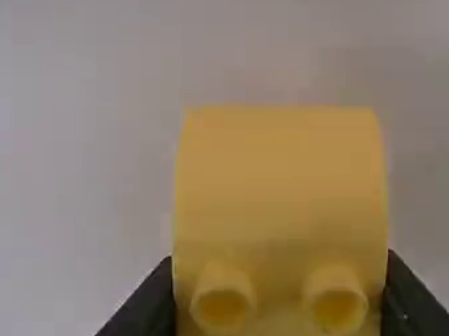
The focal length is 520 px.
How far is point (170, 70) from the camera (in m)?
0.12
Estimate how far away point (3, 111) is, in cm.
12.1
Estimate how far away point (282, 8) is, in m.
0.11
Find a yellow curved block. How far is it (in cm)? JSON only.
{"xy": [280, 250], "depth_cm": 7.5}
